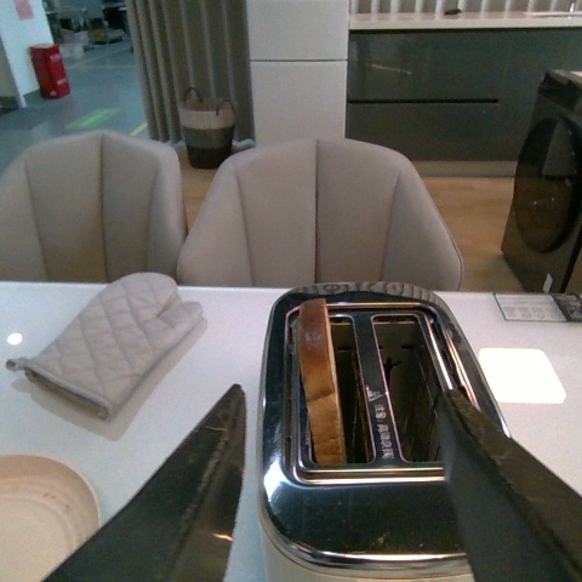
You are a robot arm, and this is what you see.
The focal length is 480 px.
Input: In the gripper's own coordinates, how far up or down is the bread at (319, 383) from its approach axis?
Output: 4.9 inches down
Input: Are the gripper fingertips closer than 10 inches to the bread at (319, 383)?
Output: Yes
